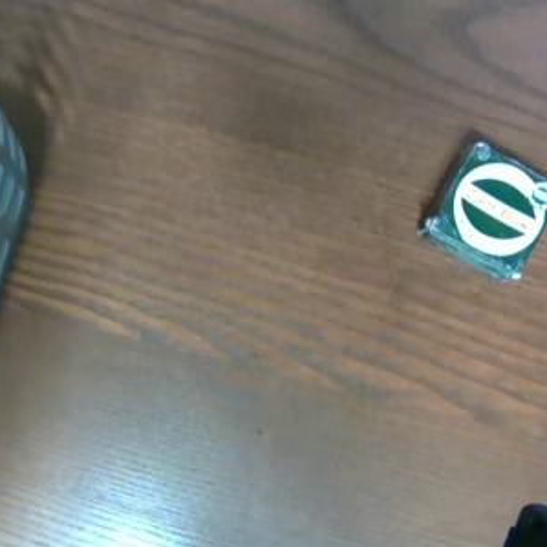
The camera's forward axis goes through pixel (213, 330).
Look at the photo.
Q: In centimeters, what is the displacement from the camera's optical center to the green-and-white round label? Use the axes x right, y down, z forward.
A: (17.5, -7.8, 35.7)
